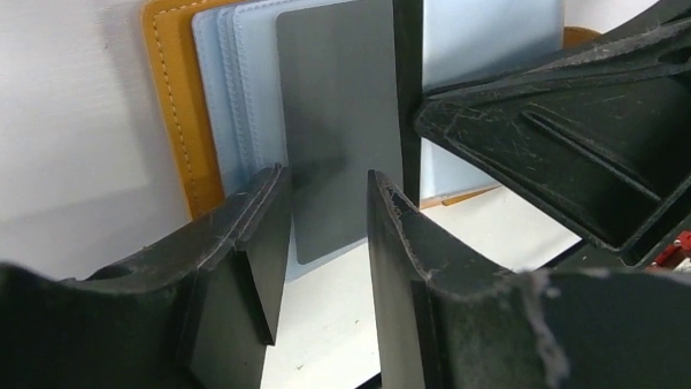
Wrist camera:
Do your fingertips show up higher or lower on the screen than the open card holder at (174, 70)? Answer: In the image, the fingertips appear lower than the open card holder at (174, 70).
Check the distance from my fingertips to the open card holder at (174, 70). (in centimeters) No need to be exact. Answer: 5 centimetres, roughly.
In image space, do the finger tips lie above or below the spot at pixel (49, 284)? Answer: In the shot, the finger tips are above the spot at pixel (49, 284).
